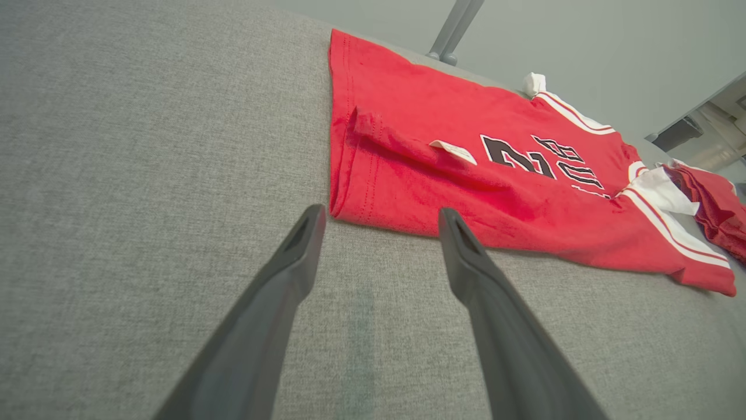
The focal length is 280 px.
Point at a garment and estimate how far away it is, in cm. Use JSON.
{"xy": [529, 167], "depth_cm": 25.9}
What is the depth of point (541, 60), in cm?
70.1
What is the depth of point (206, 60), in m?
0.200
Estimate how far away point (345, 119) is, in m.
0.205
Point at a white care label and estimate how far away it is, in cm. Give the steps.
Position in the image: (459, 152)
Opposite edges: (433, 141), (474, 159)
Size in the image = sqrt((474 - 433)**2 + (159 - 141)**2) = 45 px
Actual size ~ 3.0 cm
Distance = focal length * actual size / size in the image = 280 * 3.0 / 45 = 18.7 cm
